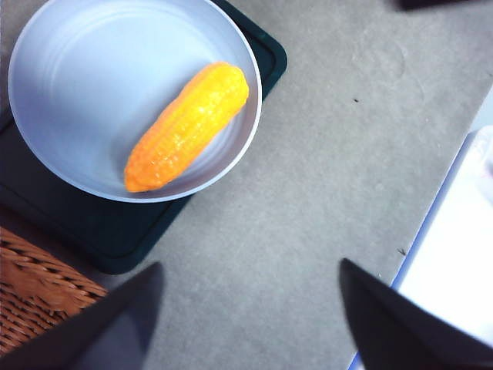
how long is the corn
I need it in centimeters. 13.5 centimeters
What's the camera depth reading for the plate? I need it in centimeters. 30.7 centimeters
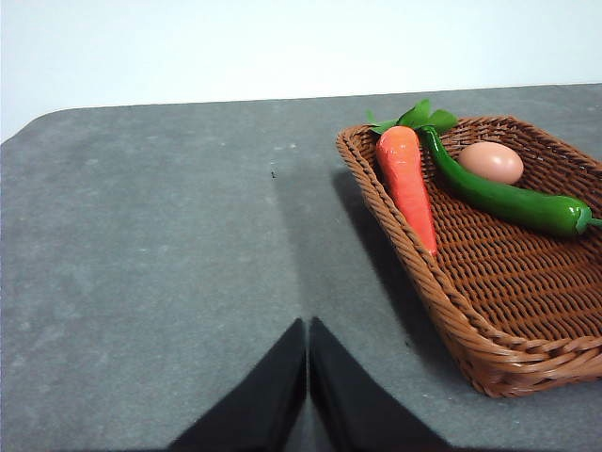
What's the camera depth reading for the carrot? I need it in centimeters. 35.0 centimeters
